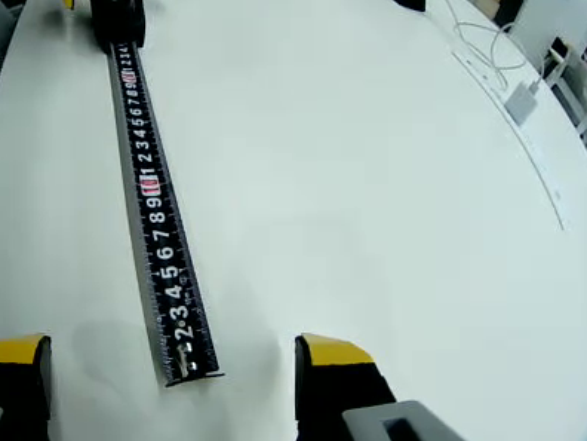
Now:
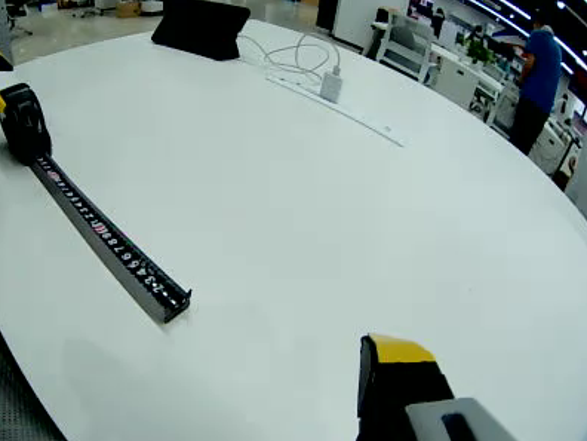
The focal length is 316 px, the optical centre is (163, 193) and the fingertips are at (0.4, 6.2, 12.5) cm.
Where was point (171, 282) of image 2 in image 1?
[205, 334]
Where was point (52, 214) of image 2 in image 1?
[106, 128]
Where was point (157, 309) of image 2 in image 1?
[164, 361]
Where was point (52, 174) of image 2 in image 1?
[128, 75]
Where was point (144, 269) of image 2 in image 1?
[180, 289]
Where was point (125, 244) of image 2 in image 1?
[173, 230]
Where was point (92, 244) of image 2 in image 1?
[129, 204]
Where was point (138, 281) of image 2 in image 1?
[159, 305]
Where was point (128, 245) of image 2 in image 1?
[175, 235]
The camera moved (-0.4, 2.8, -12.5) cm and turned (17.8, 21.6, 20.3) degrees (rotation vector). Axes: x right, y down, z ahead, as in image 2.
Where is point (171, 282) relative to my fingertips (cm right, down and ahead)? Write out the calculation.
In image 1: (205, 334)
Lens distortion: small
Corrected for the turn = (205, 334) rotated by (-17.8, -21.6, -20.3) degrees = (159, 464)
Disparity in y = 464 - 282 = 182 px
Pixels from centre = 464 - 193 = 271 px
Depth = (focal length * move down - pixels from centre * move ahead) / disparity = (316 * 2.8 - 271 * (-12.5)) / 182 = (884.8 - (-3387.5)) / 182 = 4272.3 / 182 = 23.5 cm
Right of the camera ≈ 0.6 cm
Down from the camera ≈ 6.9 cm
Offset = (right, down, depth) - fingertips = (0.6, 6.9, 23.5) - (0.4, 6.2, 12.5) = (0.2, 0.7, 11.0) cm
Would closing now pinch that exact spot? no
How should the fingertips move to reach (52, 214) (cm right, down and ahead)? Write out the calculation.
In image 1: (106, 128)
Lens distortion: small
Corrected for the turn = (106, 128) rotated by (-17.8, -21.6, -20.3) degrees = (-35, 275)
Disparity in x = -35 - 52 = -87 px
Pixels from centre = -35 - 163 = -198 px
Depth = (focal length * move right - pixels from centre * move ahead) / disparity = (316 * (-0.4) - (-198) * (-12.5)) / (-87) = (-126.4 - 2475) / (-87) = -2601.4 / (-87) = 29.9 cm
Right of the camera ≈ -11.0 cm
Down from the camera ≈ 2.1 cm
Offset = (right, down, depth) - fingertips = (-11.0, 2.1, 29.9) - (0.4, 6.2, 12.5) = (-11.4, -4.1, 17.4) cm
Would closing now pinch that exact spot? no
